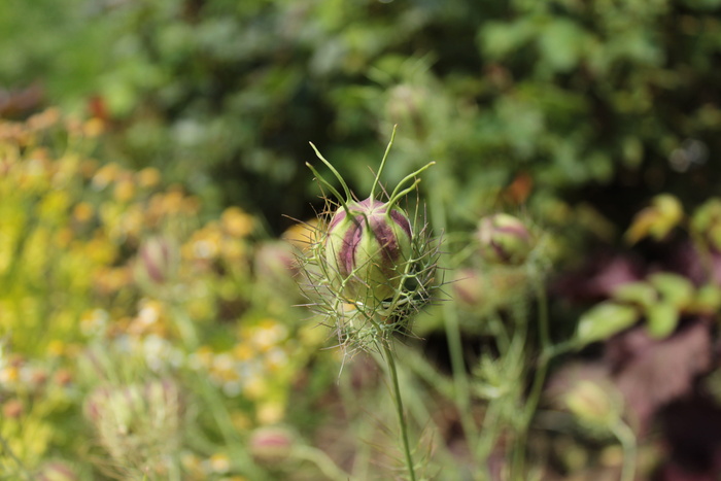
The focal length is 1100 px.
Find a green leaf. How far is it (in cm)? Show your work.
Location: (605, 321)
Opposite edges: (576, 333), (634, 309)
Size in pixels = sqrt((634 - 576)**2 + (333 - 309)**2) = 63 px
True size ~ 2.7 cm
Depth = focal length * true size / size in pixels = 1100 * 2.7 / 63 = 47.1 cm
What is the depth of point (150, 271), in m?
0.47
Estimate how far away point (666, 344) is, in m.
0.56
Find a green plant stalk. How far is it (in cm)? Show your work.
Location: (455, 345)
Opposite edges: (433, 191), (472, 450)
Size in pixels = sqrt((472 - 433)**2 + (450 - 191)**2) = 262 px
True size ~ 10.2 cm
Depth = focal length * true size / size in pixels = 1100 * 10.2 / 262 = 42.8 cm
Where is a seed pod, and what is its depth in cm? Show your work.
Location: (368, 249)
Opposite edges: (363, 300), (373, 199)
Size in pixels = sqrt((373 - 363)**2 + (300 - 199)**2) = 101 px
True size ~ 2.6 cm
Depth = focal length * true size / size in pixels = 1100 * 2.6 / 101 = 28.3 cm
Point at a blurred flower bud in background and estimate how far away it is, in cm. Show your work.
Location: (504, 239)
Opposite edges: (479, 224), (527, 254)
Size in pixels = sqrt((527 - 479)**2 + (254 - 224)**2) = 57 px
True size ~ 1.9 cm
Depth = focal length * true size / size in pixels = 1100 * 1.9 / 57 = 36.7 cm
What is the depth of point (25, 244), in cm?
67.1
